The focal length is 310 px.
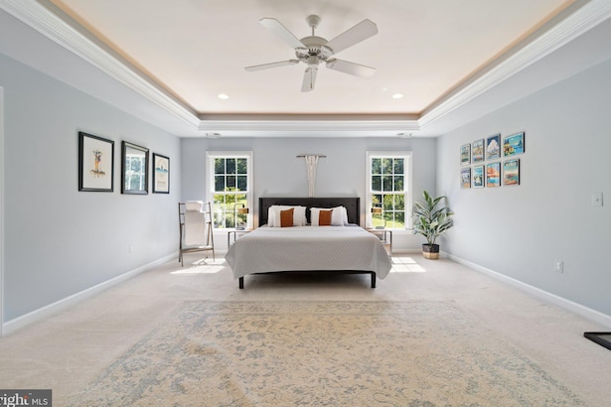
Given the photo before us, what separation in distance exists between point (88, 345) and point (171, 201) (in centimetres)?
374

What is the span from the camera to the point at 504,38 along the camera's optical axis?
9.46 feet

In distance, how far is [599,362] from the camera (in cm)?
212

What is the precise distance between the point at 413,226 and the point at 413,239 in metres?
0.26

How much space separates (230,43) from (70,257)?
2809 mm

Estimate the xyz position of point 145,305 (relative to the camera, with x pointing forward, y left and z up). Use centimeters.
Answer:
(324, 170, -108)

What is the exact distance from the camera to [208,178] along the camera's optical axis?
243 inches

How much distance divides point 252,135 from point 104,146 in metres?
2.70

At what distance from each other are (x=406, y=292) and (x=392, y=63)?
265cm

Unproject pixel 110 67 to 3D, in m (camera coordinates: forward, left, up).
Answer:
(2.96, 1.91, 1.34)

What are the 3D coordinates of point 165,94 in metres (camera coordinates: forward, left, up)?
(4.03, 1.87, 1.45)

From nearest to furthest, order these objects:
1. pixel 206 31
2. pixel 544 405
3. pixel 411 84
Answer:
pixel 544 405
pixel 206 31
pixel 411 84

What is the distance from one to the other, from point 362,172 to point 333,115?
135cm

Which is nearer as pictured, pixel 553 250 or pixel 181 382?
pixel 181 382

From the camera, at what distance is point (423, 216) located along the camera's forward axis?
6.14m

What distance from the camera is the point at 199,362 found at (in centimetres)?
210

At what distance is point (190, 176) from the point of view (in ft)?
20.3

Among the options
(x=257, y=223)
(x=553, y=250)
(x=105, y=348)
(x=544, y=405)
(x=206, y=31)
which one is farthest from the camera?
(x=257, y=223)

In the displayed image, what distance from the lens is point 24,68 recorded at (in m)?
2.69

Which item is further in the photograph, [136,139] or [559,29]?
[136,139]

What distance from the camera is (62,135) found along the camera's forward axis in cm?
313

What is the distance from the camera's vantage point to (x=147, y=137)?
191 inches

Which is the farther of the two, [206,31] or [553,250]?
[553,250]
